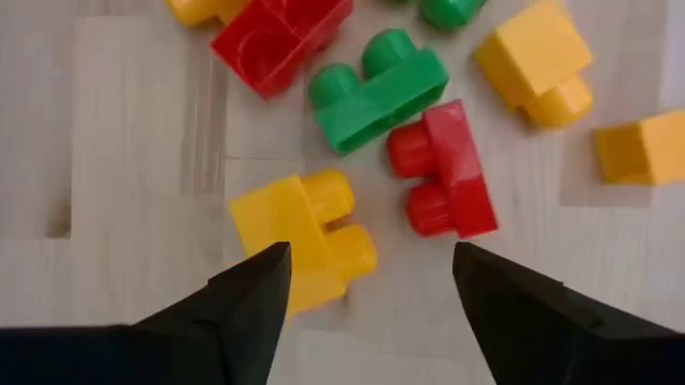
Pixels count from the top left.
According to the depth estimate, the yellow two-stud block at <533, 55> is 15.6 centimeters from the camera.
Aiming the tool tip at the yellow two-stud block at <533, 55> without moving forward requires 7.5 centimeters right and 6.1 centimeters up.
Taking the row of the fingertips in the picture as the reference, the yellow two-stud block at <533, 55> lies above it.
